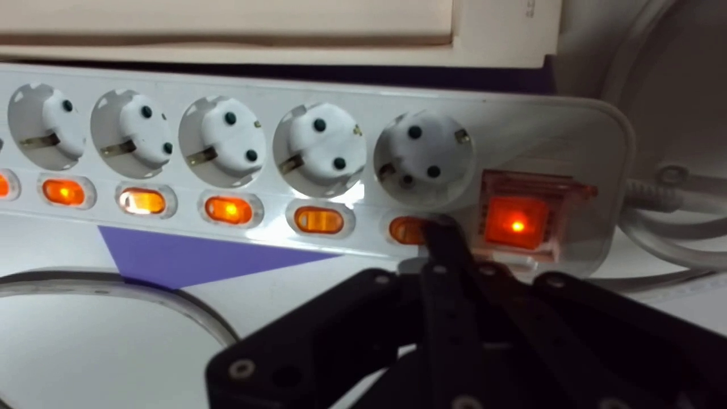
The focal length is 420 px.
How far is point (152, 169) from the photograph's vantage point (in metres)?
0.195

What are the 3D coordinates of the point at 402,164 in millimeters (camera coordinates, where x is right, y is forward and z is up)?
(15, 179, 18)

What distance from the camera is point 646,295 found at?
196 millimetres

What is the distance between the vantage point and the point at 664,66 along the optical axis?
0.571 feet

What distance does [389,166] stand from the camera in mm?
178

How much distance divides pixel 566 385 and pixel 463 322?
25 mm

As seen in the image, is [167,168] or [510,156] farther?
[167,168]

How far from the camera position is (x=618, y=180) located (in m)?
0.152

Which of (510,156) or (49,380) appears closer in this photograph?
(510,156)

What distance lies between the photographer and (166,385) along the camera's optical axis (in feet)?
0.914

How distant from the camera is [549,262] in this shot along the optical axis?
0.547ft

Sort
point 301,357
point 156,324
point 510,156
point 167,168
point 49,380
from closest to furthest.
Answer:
point 301,357
point 510,156
point 167,168
point 156,324
point 49,380

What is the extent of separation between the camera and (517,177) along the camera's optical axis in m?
0.159

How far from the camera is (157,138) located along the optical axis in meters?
0.198

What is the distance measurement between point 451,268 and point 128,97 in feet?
0.531

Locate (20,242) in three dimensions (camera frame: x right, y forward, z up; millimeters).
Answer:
(-216, 260, -22)

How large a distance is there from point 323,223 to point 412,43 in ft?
0.288

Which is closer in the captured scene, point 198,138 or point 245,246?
point 198,138

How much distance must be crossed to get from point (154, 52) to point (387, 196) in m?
0.118

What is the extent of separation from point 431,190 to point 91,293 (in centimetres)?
21.5

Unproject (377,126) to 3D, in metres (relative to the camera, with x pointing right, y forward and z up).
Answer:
(0.004, 0.161, 0.031)

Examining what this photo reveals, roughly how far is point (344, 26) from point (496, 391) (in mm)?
161

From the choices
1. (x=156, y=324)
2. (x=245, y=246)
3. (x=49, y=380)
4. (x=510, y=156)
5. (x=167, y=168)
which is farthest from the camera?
(x=49, y=380)
